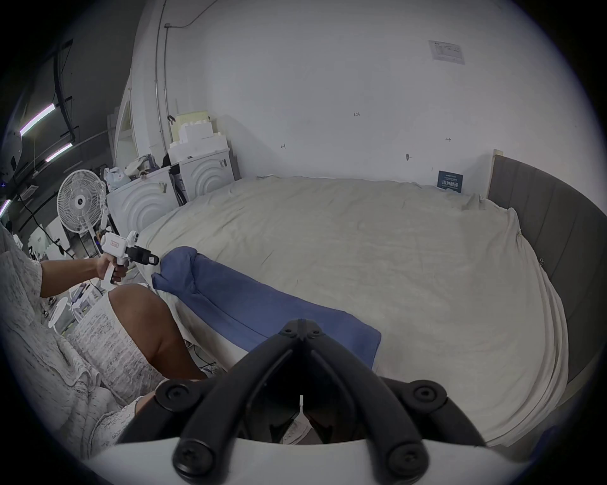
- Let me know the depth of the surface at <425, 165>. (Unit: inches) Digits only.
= 36.0
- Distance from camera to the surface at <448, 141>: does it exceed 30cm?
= Yes
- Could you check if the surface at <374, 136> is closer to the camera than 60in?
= Yes
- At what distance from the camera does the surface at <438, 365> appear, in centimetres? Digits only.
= 19.1
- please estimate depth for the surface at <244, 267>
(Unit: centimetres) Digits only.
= 46.8
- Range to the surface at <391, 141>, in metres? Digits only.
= 0.956
